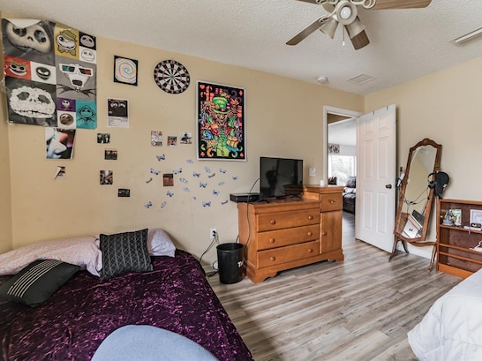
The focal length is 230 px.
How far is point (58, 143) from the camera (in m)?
2.082
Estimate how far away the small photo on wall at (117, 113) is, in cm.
231.1
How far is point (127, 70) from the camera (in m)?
2.354
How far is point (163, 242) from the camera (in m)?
2.152
